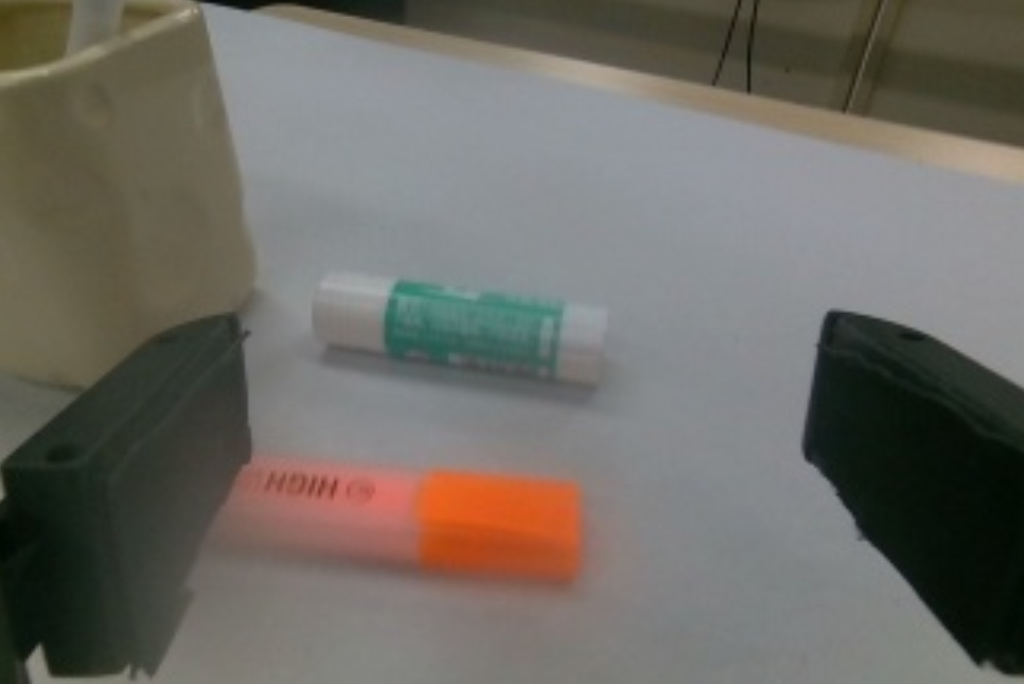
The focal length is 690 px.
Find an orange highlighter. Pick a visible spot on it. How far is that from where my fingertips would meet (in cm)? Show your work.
Where the fingertips would meet: at (521, 342), depth ≈ 11.2 cm
Orange highlighter: at (456, 520), depth ≈ 16.9 cm
Forward = object depth − fingertip depth = 16.9 − 11.2 = 5.7 cm
Right of the fingertips ≈ -1.1 cm
Down from the fingertips ≈ 4.7 cm
Straight-line distance = √(forward² + right² + down²) = √(5.7² + (-1.1)² + 4.7²) = 7.5 cm
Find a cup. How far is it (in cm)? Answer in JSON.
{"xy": [42, 160], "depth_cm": 16.6}
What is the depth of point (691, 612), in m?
0.16
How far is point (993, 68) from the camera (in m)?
1.22
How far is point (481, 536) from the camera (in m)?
0.17
